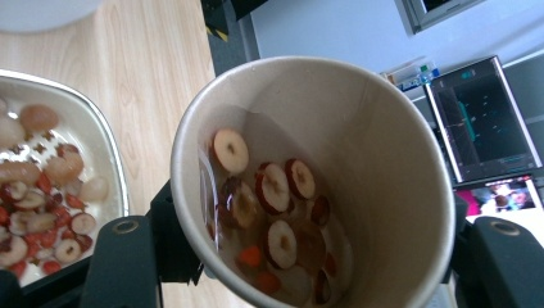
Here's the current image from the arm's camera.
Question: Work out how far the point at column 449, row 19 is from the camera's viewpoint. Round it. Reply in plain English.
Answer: That's 46 inches.

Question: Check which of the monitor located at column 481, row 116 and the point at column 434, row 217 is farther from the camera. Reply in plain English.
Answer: The monitor located at column 481, row 116 is the more distant one.

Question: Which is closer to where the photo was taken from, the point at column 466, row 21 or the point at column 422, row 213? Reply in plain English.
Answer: That's the point at column 422, row 213.

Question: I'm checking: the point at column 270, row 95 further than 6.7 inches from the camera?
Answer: nope

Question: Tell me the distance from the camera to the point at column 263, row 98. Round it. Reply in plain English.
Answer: About 4 inches from the camera.

